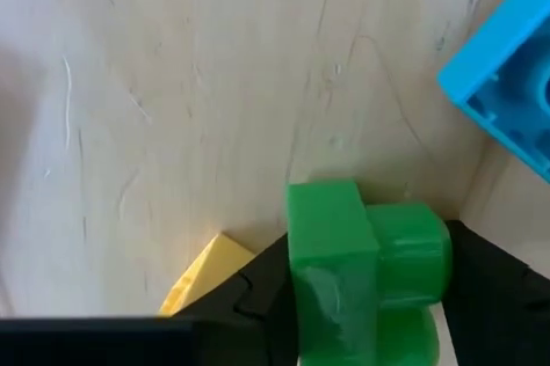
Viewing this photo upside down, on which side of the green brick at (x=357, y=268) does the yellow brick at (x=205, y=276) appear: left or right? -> Right.
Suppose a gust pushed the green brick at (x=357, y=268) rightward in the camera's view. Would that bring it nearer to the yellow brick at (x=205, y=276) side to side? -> No.
